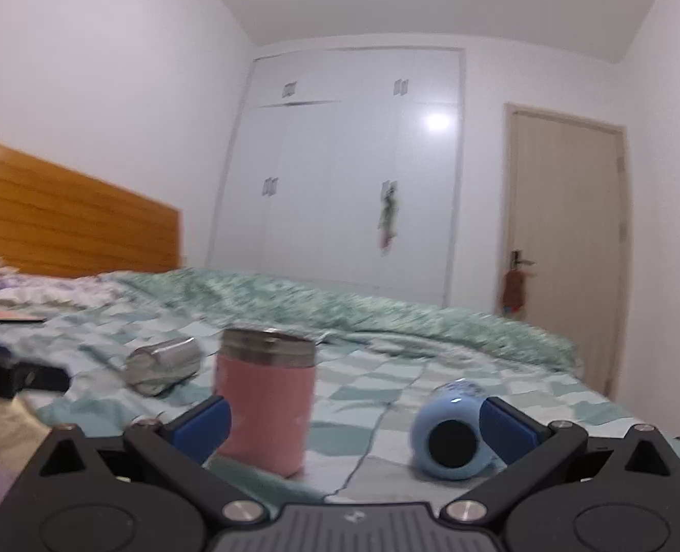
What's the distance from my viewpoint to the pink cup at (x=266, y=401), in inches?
I'd say 10 in.
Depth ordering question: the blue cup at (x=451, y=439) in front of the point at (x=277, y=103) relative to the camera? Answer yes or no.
Yes
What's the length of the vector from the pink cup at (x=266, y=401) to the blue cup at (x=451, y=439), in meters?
Close to 0.16 m.
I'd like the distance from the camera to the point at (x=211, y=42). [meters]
Close to 2.38 m.
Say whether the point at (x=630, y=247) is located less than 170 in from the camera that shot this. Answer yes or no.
Yes
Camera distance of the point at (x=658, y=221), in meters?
Its depth is about 1.70 m.
